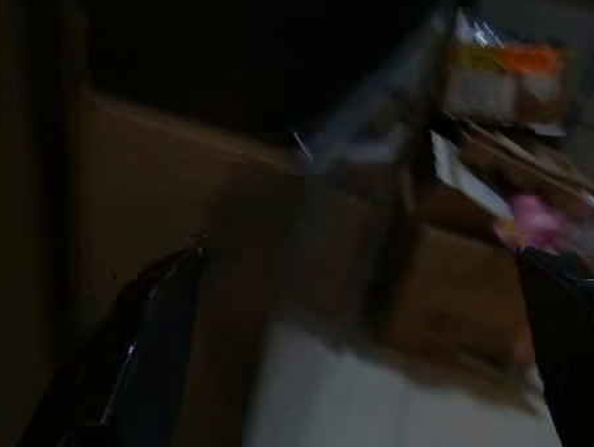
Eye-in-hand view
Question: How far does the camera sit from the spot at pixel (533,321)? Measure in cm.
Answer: The spot at pixel (533,321) sits about 10.2 centimetres away.

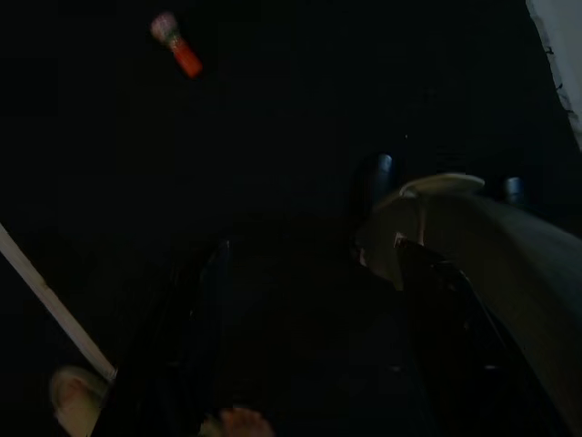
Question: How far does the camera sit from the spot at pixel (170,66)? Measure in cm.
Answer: The spot at pixel (170,66) sits about 50.0 centimetres away.

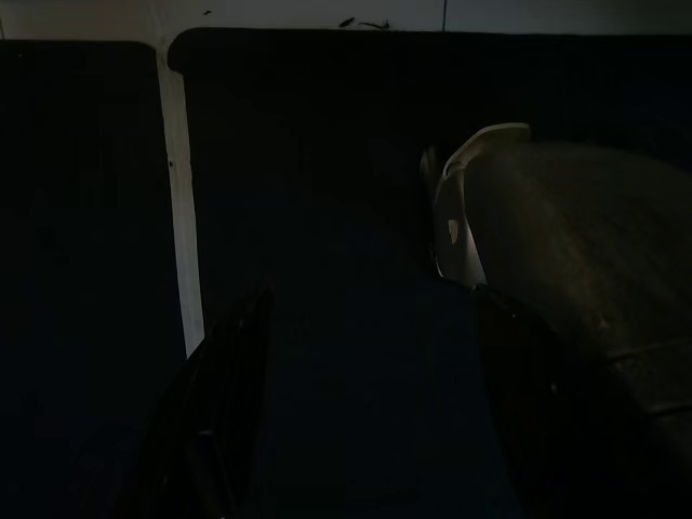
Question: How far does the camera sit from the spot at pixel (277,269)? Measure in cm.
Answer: The spot at pixel (277,269) sits about 39.2 centimetres away.

